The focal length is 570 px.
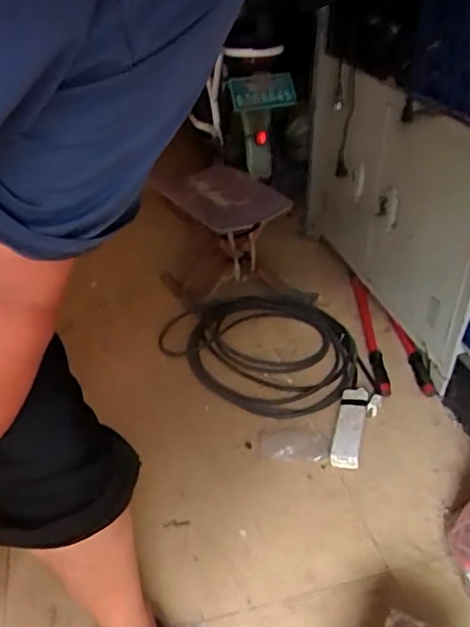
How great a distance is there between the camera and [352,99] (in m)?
1.39

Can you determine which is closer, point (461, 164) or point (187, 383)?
point (461, 164)

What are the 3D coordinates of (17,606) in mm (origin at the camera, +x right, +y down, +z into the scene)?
(-333, 449, 866)

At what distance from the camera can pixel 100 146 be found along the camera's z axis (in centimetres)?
27.7

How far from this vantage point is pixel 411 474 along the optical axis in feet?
3.44

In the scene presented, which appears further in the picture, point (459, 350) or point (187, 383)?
point (187, 383)

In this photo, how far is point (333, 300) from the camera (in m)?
1.58

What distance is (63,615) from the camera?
84.3cm

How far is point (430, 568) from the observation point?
90.6cm

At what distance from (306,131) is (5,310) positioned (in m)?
1.49

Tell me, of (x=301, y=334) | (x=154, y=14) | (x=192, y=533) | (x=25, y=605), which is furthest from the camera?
(x=301, y=334)

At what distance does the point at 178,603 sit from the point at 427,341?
0.71 m

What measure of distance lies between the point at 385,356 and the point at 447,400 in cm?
16.4

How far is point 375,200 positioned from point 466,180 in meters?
0.35

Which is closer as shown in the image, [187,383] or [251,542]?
[251,542]

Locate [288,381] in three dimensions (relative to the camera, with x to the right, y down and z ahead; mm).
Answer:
(118, 150, 1253)

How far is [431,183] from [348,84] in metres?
0.41

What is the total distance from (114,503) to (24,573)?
1.642 feet

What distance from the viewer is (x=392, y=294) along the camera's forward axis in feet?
4.27

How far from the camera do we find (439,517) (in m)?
1.00

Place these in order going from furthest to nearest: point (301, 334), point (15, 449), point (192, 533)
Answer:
point (301, 334) > point (192, 533) > point (15, 449)

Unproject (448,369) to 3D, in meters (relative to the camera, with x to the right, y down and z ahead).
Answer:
(0.433, 0.115, 1.154)

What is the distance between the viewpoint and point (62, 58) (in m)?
0.22
